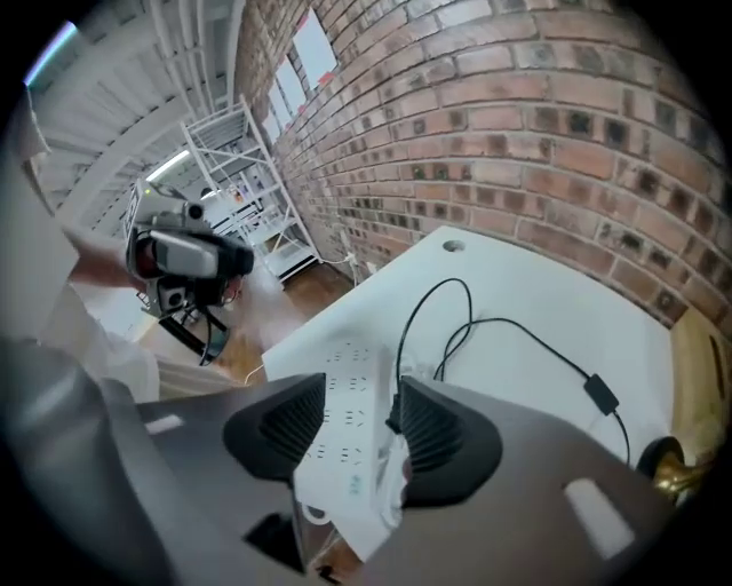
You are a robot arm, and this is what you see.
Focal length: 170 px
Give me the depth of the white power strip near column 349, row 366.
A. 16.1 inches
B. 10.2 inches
B
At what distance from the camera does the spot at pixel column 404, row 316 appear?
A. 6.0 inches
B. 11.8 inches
B
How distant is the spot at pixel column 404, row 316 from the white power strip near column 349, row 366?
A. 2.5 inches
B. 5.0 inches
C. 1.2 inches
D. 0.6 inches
B
